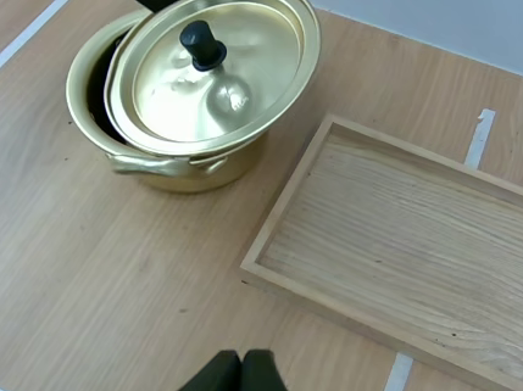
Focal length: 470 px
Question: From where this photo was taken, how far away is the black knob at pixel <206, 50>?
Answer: 33.2 cm

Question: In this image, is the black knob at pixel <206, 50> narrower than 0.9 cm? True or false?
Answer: False

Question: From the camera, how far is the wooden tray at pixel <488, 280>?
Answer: 35.5 cm

